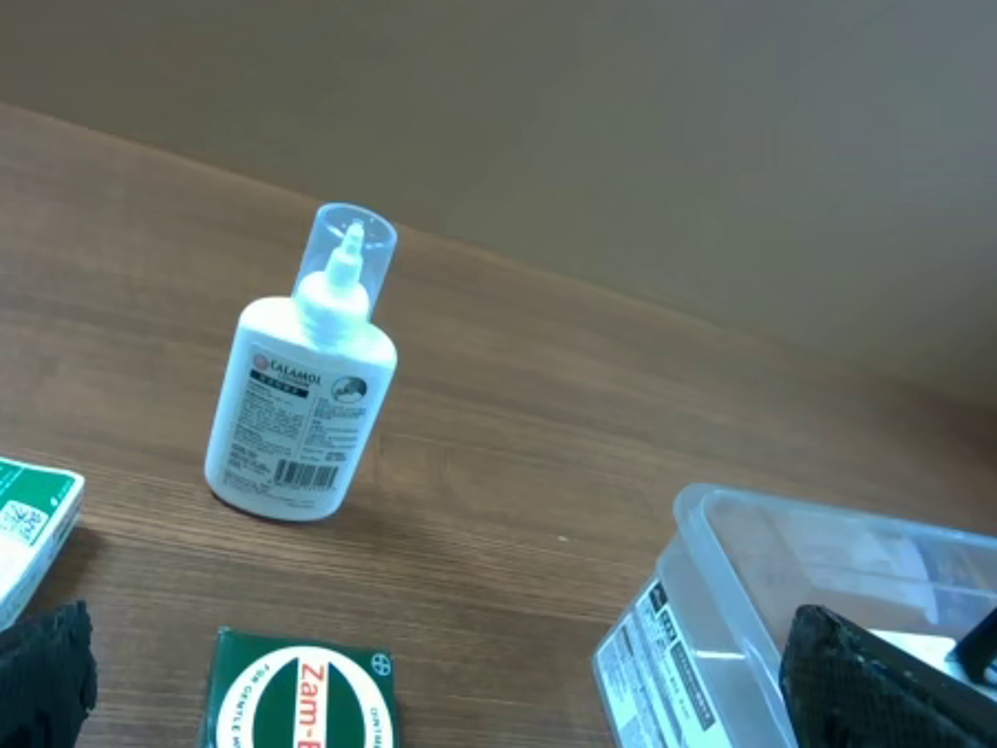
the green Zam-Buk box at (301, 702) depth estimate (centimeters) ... 22.5
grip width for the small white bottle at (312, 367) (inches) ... 2.4
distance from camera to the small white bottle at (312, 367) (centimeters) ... 26.5
